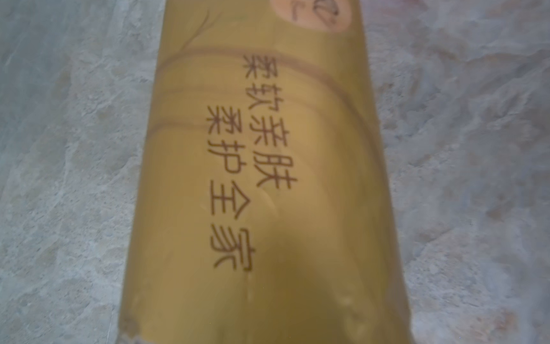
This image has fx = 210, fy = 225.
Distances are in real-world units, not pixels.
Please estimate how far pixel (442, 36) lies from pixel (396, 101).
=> Around 50 mm
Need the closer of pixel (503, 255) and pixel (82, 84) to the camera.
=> Pixel (503, 255)
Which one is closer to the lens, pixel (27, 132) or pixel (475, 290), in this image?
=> Pixel (475, 290)
